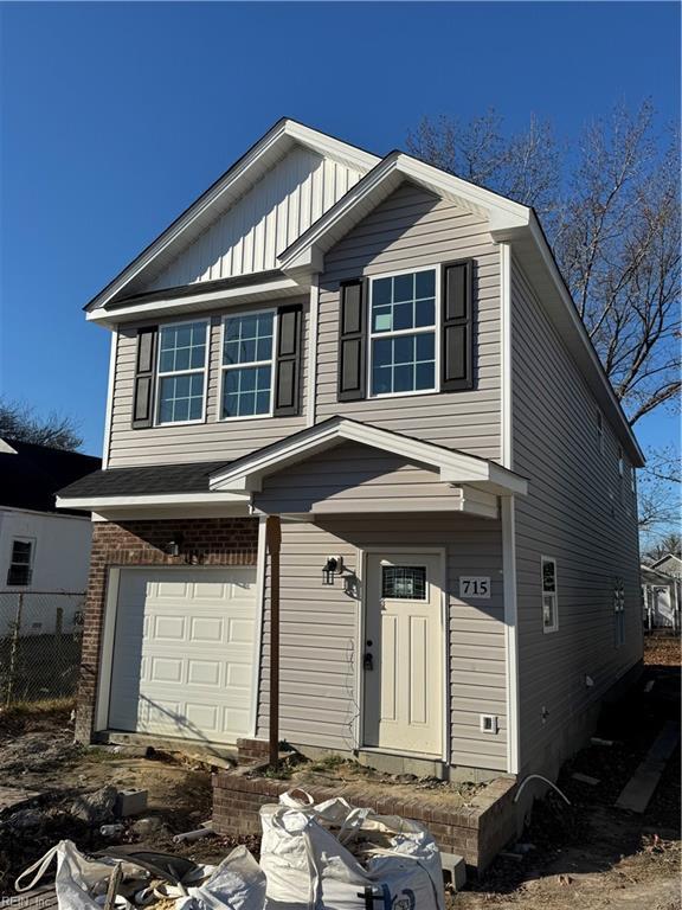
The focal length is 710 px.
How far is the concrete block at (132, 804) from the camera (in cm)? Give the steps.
Edges: (116, 804), (148, 804)
Actual span ≈ 31.0 cm
Span in pixels = 148 - 116 = 32 px
Depth = focal length · actual span / span in pixels = 710 · 31.0 / 32 = 687.8 cm
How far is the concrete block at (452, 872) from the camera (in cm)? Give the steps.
Edges: (452, 853), (456, 892)
Actual span ≈ 29.4 cm
Span in pixels = √((456 - 452)² + (892 - 853)²) = 39 px
Depth = focal length · actual span / span in pixels = 710 · 29.4 / 39 = 535.2 cm
